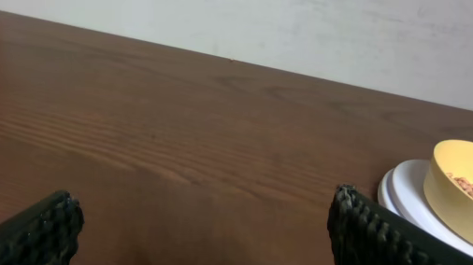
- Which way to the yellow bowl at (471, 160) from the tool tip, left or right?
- right
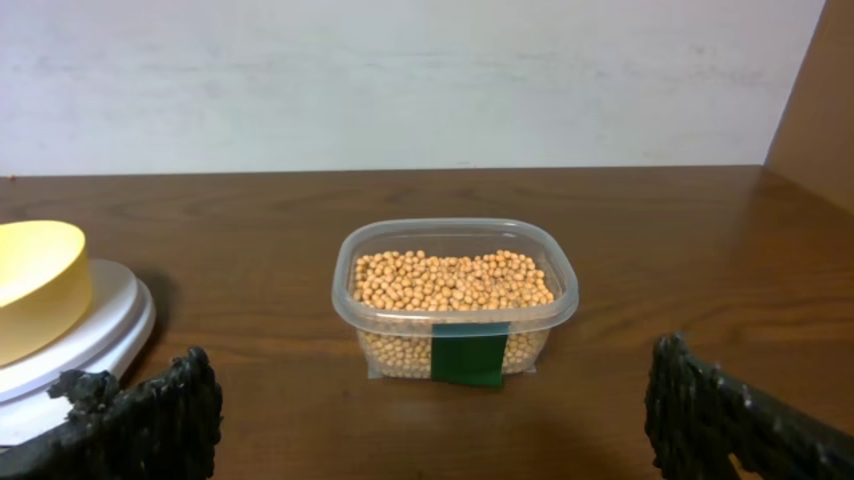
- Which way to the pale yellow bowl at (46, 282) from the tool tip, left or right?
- left
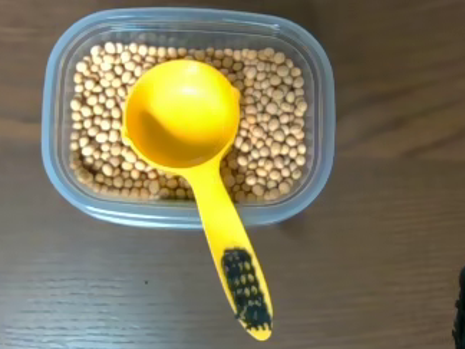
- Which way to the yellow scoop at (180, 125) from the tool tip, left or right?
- left
